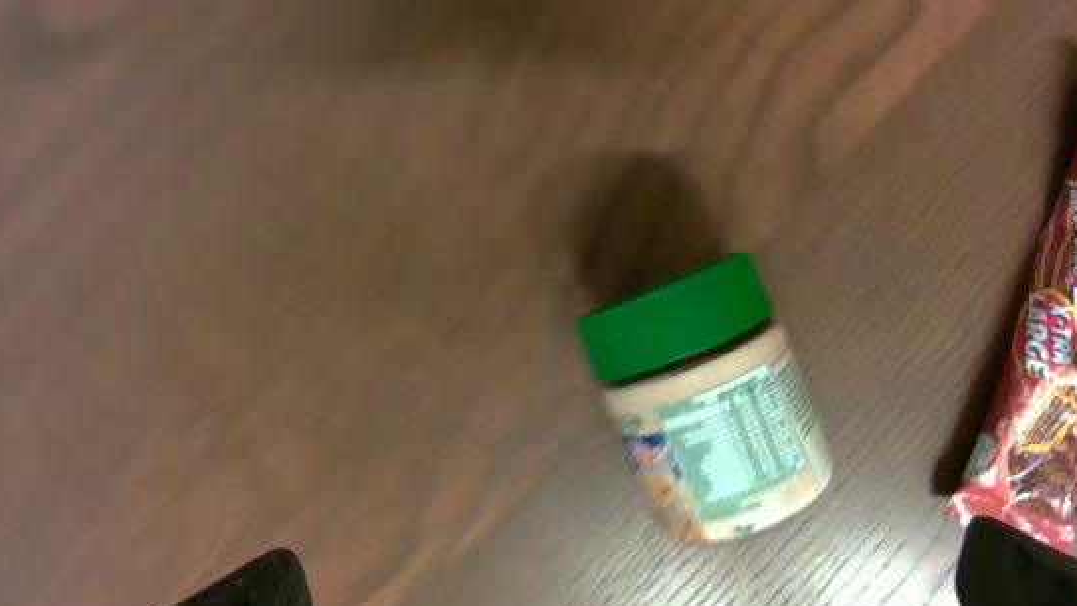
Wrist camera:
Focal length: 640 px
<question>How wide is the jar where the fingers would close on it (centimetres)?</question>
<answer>5.9 centimeters</answer>
